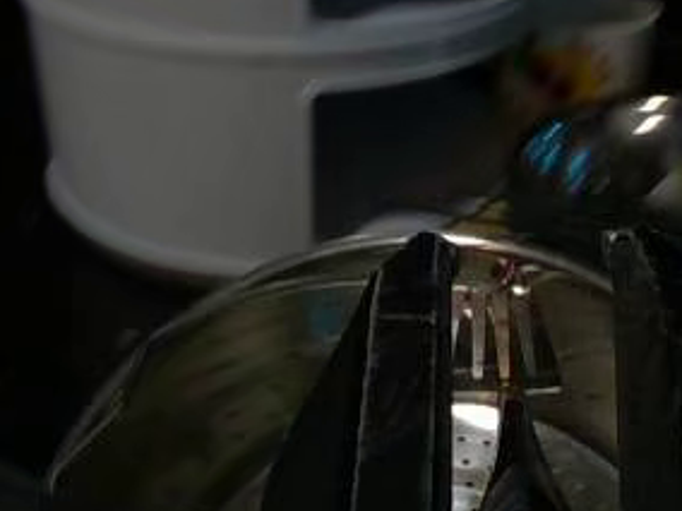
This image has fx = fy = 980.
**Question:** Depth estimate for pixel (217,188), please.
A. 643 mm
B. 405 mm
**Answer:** B

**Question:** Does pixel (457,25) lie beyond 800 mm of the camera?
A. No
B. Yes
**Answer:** A

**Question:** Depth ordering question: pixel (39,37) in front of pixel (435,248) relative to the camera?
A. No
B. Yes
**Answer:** A

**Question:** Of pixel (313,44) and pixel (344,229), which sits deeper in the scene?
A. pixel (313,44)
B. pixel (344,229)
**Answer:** B

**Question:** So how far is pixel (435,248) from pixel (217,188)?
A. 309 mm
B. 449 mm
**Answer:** A

